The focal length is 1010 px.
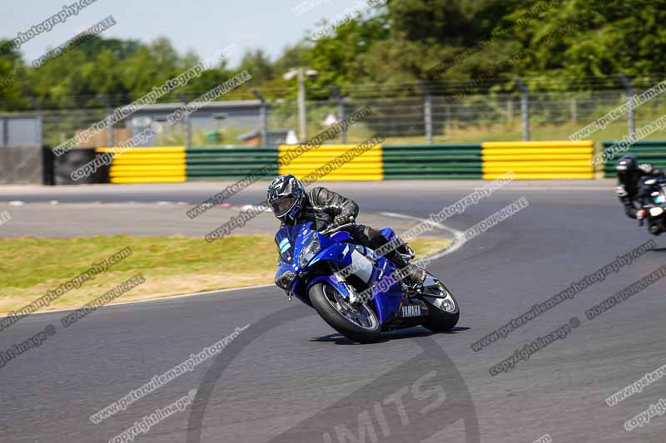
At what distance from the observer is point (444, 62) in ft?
153

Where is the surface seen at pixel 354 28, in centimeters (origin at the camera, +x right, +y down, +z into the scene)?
(133, -1208, 6306)

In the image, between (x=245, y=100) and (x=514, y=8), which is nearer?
(x=514, y=8)

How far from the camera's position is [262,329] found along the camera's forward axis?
344 inches

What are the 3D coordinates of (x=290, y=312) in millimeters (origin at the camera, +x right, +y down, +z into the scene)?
(-403, 871, 9672)

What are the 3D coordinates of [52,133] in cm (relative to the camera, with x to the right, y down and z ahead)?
(-863, -271, 3097)

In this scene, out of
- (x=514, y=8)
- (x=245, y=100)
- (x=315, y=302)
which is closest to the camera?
(x=315, y=302)

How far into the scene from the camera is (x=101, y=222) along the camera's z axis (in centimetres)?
1922

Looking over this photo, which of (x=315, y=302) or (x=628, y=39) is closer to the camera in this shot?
(x=315, y=302)

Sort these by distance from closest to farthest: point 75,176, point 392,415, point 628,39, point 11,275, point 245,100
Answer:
point 392,415, point 11,275, point 75,176, point 628,39, point 245,100

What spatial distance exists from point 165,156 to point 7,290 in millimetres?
16116

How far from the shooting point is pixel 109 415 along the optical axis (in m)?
5.95

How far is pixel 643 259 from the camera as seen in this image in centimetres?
1227

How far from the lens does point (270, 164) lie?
2728 cm

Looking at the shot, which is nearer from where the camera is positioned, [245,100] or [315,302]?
[315,302]

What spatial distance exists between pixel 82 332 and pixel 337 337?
2573mm

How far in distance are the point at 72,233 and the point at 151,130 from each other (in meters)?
15.2

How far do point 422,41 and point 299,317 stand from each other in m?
41.8

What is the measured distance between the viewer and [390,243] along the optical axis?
823cm

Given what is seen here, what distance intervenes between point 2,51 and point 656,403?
24.6 m

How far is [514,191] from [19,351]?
16340mm

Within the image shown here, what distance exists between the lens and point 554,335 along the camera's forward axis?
7.93m

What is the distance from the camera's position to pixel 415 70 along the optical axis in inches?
1927
